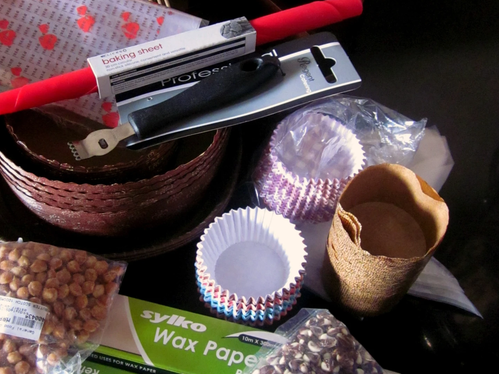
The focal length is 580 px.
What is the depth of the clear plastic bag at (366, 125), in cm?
66.1
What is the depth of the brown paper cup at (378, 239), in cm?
55.0
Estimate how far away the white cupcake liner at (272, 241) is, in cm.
58.8
